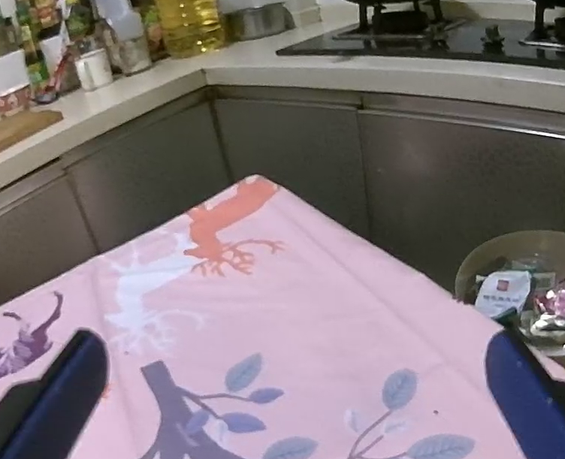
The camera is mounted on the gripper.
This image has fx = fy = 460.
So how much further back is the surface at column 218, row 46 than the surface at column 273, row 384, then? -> ~78.4cm
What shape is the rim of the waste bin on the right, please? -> The rim of the bin is round.
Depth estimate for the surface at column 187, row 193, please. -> ~101.1cm
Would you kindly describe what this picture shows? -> A pink surface printed with deer and leafy branches stands in a kitchen, in front of a pale counter with dark cabinets, a stove, bottles and a mug, with a bin to the right and two dark blue gripper fingers at the lower edges.
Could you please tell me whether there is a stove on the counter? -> Yes, there is.
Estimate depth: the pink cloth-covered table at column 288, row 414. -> ~34.6cm
